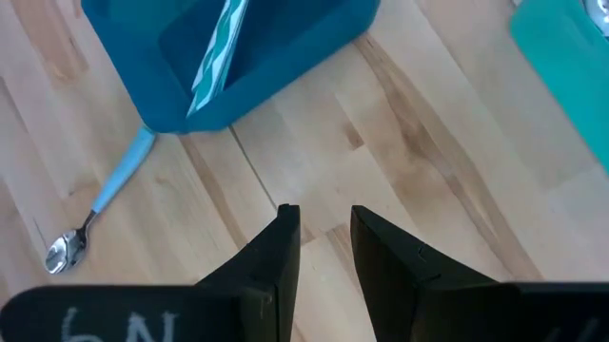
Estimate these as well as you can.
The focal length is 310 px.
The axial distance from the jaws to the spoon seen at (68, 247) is 0.134 m.
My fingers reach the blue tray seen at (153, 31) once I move 0.137 m to the left, 0.074 m up and 0.188 m forward.
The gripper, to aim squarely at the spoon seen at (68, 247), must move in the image down.
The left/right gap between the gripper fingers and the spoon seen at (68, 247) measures 0.217 m to the left.
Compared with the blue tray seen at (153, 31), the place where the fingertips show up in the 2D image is lower.
